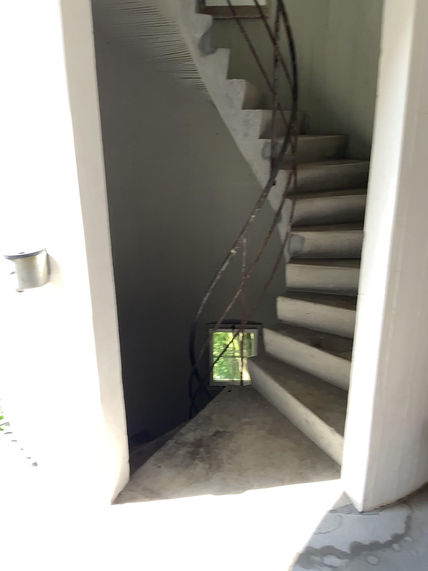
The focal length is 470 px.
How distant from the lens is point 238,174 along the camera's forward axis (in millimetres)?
4410

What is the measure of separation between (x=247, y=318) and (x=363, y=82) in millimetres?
2322

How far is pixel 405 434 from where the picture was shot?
2.03m

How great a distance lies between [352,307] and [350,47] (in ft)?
7.08

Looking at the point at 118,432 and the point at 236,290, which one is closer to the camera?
the point at 118,432

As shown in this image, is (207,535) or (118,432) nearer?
(207,535)

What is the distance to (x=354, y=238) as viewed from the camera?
10.2ft

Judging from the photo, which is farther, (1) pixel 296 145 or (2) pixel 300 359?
(1) pixel 296 145

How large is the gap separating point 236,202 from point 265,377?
2.04 m

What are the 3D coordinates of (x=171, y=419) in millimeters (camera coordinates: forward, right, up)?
(4875, -425, -1437)

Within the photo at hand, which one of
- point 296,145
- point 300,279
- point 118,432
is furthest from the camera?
point 296,145

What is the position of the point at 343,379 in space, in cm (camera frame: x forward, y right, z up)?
(263, 72, -55)

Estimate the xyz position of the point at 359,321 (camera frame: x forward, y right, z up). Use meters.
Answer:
(1.89, 0.58, -0.17)

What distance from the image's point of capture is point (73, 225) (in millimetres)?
1717

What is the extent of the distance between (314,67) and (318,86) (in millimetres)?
162

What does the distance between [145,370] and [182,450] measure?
7.28ft

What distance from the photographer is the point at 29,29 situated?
1.56 metres

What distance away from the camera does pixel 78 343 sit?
6.21ft

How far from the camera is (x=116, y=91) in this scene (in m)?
3.74

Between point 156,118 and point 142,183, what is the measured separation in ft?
1.81

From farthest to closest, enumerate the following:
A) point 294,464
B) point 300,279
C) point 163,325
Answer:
point 163,325
point 300,279
point 294,464

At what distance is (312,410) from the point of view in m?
2.44

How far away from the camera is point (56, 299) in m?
1.89
